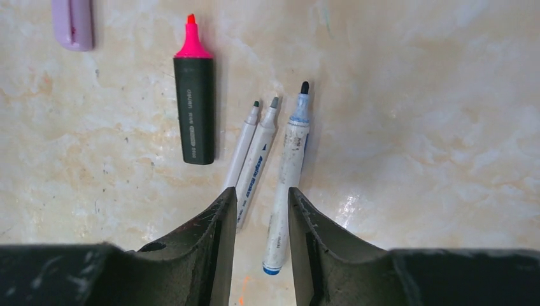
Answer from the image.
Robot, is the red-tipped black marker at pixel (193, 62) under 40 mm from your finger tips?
nope
